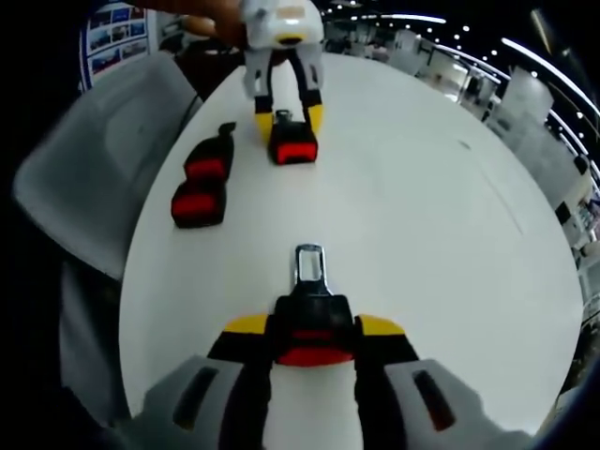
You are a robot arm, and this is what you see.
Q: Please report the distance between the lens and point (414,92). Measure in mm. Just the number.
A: 582
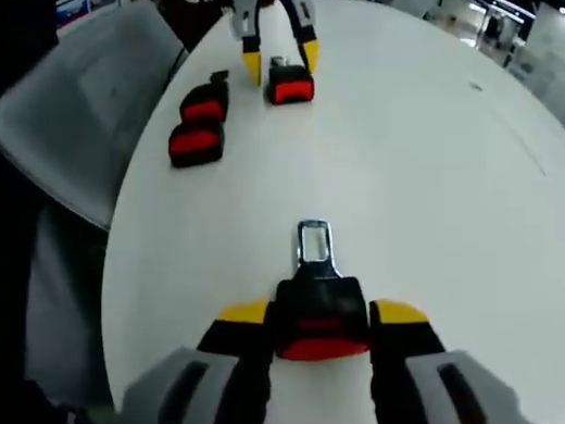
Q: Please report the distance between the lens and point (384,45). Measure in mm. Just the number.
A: 401
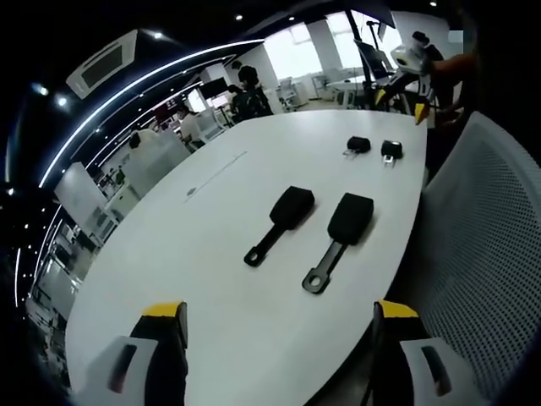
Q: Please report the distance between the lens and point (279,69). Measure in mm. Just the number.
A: 3723
